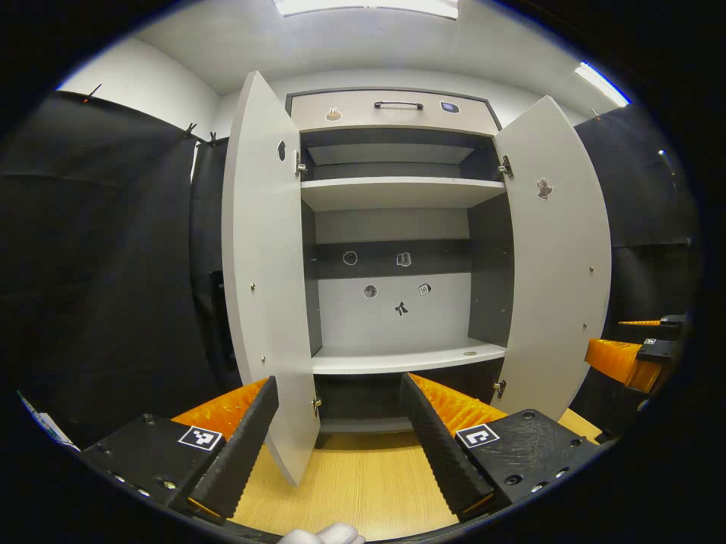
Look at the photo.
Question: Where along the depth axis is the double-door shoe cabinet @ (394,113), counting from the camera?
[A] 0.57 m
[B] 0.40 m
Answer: [B]

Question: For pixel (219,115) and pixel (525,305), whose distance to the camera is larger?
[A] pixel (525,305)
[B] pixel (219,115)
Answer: [B]

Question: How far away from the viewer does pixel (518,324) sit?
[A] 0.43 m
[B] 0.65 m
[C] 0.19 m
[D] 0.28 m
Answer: [A]

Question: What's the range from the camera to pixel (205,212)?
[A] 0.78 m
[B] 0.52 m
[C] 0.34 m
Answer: [A]

